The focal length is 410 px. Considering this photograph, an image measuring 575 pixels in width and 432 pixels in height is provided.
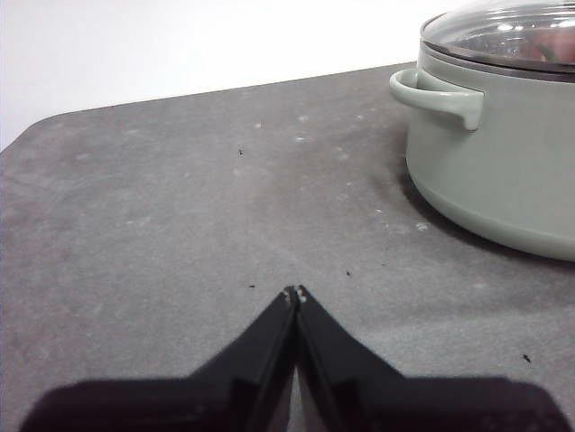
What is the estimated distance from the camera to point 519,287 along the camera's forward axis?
10.92 inches

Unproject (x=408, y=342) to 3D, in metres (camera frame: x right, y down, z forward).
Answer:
(0.075, 0.078, 0.252)

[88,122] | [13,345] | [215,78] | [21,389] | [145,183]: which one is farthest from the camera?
[215,78]

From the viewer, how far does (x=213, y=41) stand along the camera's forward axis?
27.69 inches

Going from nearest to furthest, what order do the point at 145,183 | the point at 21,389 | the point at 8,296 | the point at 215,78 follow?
1. the point at 21,389
2. the point at 8,296
3. the point at 145,183
4. the point at 215,78

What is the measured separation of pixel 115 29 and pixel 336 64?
38.0 centimetres

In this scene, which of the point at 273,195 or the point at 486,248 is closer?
the point at 486,248

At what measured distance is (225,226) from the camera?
0.379 meters

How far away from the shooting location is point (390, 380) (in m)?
0.057

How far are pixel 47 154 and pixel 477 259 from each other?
557 millimetres

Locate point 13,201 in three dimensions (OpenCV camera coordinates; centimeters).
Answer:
(-30.5, -1.6, 46.4)

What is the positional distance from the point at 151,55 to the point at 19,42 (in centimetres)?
19.7

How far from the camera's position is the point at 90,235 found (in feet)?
1.284

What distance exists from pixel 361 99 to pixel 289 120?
0.123 metres

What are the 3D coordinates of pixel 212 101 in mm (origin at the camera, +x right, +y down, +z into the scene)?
(-126, -193, 694)

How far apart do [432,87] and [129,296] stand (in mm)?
274

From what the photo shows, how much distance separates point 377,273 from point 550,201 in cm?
12.1

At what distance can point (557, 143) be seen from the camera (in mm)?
240

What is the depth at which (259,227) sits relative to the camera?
37.2 centimetres

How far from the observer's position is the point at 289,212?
38.7 cm

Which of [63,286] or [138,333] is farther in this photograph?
[63,286]

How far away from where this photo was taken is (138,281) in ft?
1.077

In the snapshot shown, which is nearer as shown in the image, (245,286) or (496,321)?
(496,321)
